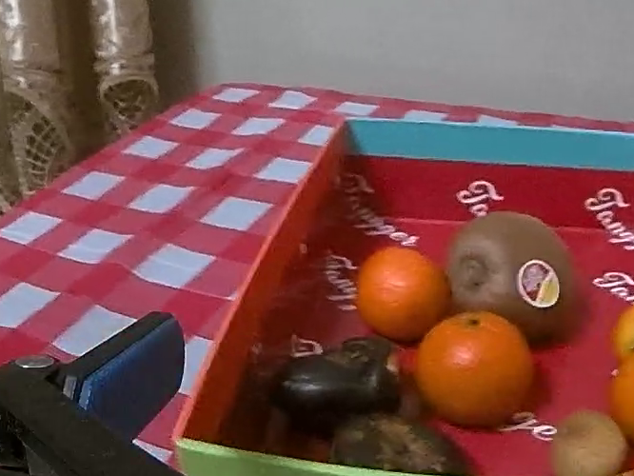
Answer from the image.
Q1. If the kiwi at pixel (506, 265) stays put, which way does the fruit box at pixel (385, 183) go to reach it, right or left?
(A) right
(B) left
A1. (A) right

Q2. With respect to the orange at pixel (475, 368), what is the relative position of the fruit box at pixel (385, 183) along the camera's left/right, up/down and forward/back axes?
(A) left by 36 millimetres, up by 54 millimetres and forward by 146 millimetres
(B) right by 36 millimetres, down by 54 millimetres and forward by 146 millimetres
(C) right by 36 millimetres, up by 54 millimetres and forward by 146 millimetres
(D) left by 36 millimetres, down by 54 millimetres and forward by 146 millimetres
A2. (A) left by 36 millimetres, up by 54 millimetres and forward by 146 millimetres

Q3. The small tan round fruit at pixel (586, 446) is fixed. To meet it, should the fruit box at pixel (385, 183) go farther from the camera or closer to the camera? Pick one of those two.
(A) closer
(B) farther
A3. (A) closer

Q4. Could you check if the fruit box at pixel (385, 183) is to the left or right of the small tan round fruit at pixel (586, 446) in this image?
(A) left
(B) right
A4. (A) left

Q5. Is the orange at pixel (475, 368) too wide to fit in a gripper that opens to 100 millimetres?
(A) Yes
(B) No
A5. (B) No

